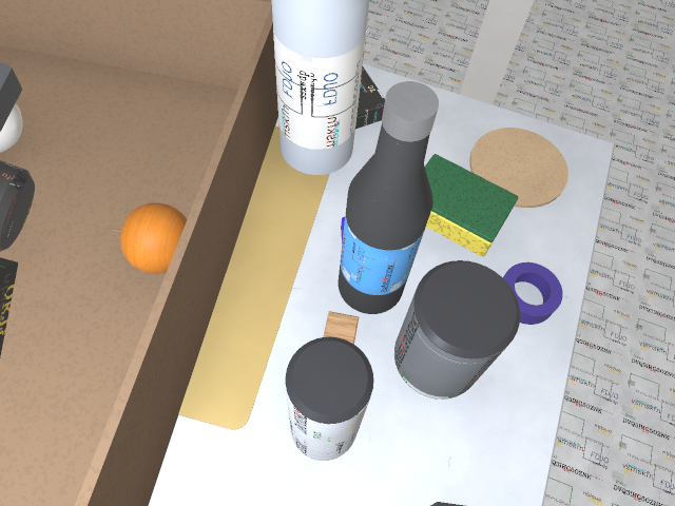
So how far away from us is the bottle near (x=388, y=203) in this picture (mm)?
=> 366 millimeters
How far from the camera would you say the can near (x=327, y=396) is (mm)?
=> 329 millimeters
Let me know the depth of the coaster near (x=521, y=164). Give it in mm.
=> 588 millimeters
